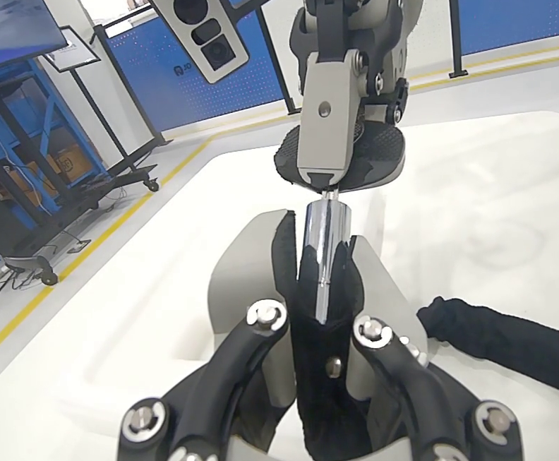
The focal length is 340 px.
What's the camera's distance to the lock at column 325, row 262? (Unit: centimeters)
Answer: 11.8cm.
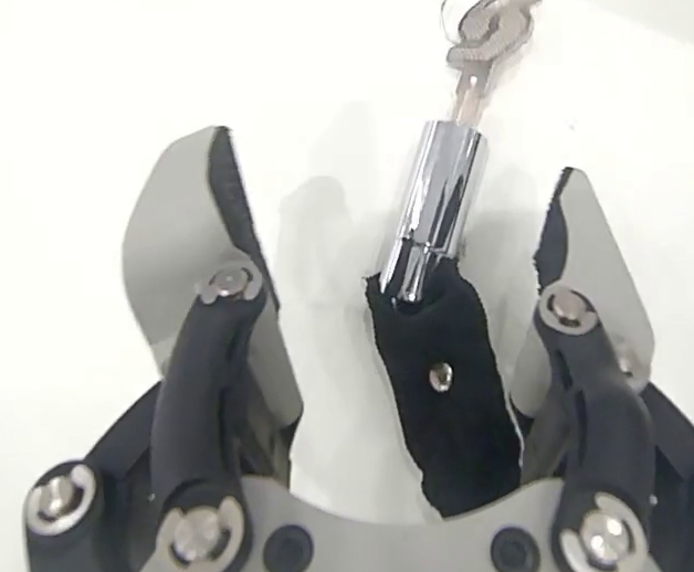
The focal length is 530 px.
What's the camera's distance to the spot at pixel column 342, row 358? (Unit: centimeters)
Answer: 15.9cm.
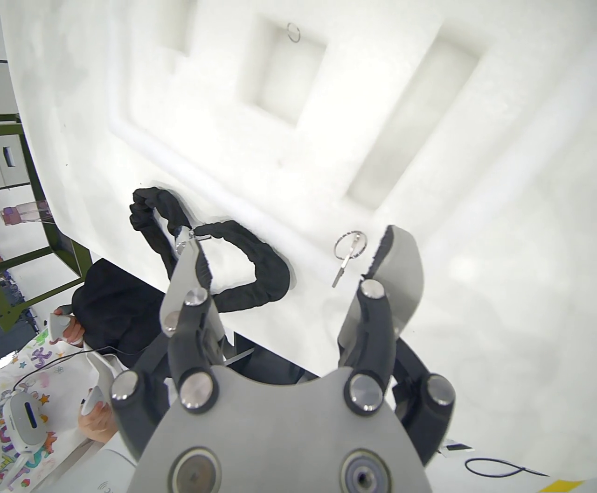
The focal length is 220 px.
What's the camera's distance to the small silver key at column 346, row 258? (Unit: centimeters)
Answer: 19.2cm.
